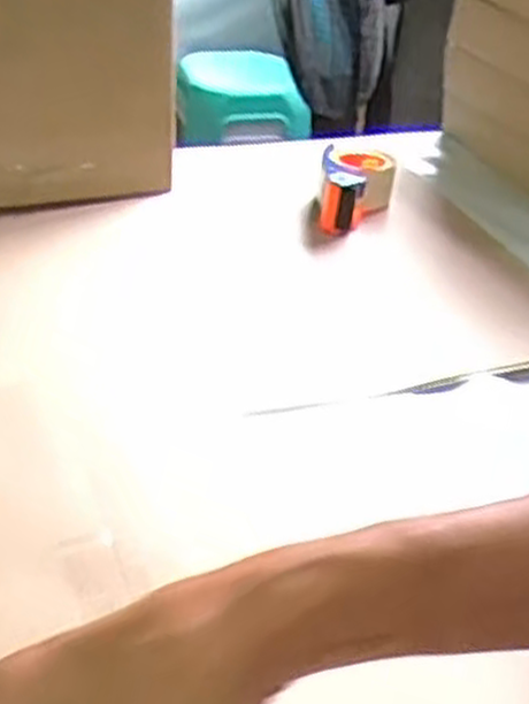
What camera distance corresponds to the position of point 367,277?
1085 mm

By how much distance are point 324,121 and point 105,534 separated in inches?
62.95

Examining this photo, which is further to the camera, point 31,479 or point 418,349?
point 418,349

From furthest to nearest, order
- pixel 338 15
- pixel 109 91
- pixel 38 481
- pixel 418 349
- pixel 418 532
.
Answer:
pixel 338 15
pixel 109 91
pixel 418 349
pixel 38 481
pixel 418 532

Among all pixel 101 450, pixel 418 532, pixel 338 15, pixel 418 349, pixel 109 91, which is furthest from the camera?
pixel 338 15

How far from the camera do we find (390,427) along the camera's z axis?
842 millimetres

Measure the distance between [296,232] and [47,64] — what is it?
0.34 m

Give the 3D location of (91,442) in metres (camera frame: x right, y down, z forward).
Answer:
(-0.134, 0.071, 0.701)

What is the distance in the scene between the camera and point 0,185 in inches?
46.53

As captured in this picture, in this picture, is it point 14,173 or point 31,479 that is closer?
point 31,479

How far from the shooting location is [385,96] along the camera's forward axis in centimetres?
197.3

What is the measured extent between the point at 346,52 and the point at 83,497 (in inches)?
55.95

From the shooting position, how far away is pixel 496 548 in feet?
0.83

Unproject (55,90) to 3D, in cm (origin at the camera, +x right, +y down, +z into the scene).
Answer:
(-24.7, -30.1, 114.2)

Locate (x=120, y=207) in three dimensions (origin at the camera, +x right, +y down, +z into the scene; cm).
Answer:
(-18.4, -17.6, 120.2)

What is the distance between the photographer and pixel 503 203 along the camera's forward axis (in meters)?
1.22

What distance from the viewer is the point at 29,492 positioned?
601 millimetres

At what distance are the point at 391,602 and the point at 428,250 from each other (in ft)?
2.93

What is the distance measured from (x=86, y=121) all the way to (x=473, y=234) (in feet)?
1.61

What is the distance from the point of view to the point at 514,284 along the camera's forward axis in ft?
3.52

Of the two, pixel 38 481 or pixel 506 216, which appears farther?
pixel 506 216

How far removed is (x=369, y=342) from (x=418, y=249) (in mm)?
137

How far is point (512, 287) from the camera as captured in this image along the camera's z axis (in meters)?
1.07
